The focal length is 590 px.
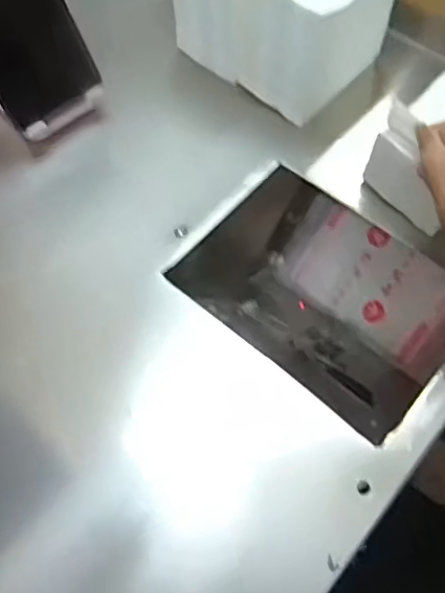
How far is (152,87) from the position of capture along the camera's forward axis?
0.492 meters

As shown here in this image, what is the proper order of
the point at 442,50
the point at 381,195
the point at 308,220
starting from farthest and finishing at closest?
the point at 308,220
the point at 442,50
the point at 381,195

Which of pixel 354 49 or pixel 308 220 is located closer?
pixel 354 49

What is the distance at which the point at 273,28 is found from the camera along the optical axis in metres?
0.395

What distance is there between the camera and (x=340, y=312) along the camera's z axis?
530 mm

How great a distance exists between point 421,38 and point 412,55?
1.6 cm

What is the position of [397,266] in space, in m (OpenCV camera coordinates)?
(0.152, -0.028, 0.507)

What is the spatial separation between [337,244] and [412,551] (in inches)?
10.29

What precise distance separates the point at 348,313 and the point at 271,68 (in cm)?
22.5

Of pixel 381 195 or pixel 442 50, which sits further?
pixel 442 50

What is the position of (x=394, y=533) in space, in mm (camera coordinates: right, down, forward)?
(143, 194, 502)

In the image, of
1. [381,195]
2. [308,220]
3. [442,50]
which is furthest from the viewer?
[308,220]

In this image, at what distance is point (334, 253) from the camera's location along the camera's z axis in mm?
529

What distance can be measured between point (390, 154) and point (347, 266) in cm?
16.2

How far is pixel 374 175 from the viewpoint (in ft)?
1.317

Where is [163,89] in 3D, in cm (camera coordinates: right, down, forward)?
(-5.0, -17.8, 49.2)

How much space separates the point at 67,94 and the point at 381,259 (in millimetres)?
292

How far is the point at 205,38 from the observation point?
453 millimetres

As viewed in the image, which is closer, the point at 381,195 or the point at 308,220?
the point at 381,195

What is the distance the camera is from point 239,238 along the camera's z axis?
538 mm

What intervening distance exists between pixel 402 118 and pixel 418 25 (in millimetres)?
163

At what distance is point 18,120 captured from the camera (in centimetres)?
43.1

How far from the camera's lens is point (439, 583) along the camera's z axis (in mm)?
482
